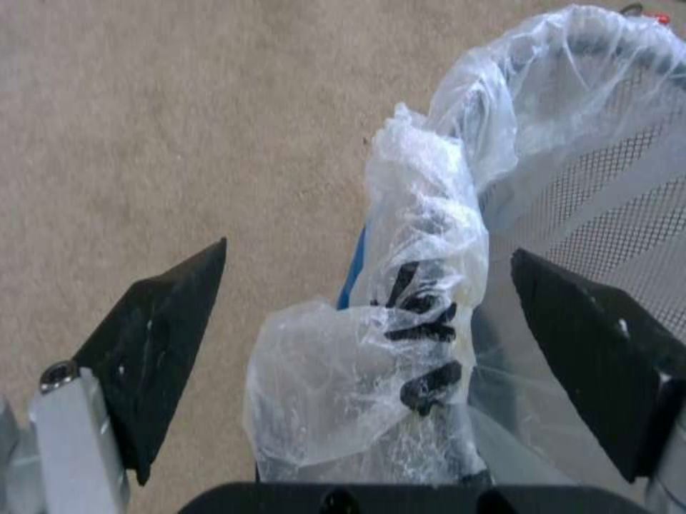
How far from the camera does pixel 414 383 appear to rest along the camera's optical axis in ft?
0.362

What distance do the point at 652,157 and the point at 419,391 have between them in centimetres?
18.8

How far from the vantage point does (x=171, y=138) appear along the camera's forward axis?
0.399 meters

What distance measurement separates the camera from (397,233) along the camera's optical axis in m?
0.131

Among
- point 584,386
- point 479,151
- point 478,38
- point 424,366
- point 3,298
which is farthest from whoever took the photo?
point 478,38

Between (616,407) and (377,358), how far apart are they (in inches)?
2.45

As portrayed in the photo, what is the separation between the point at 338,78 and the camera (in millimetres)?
459

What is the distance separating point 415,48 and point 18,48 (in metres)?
0.489

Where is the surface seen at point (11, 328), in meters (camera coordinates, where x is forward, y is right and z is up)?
(0.327, -0.319, -0.049)

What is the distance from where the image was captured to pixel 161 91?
412mm

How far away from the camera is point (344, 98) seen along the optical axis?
45.4 centimetres

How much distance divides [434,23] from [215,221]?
1.248 ft

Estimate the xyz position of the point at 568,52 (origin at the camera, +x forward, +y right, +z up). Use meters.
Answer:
(0.170, 0.109, 0.076)

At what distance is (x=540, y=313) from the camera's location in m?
0.107

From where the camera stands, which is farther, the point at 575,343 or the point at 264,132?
the point at 264,132

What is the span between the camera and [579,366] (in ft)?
0.302

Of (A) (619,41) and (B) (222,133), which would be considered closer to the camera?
(A) (619,41)
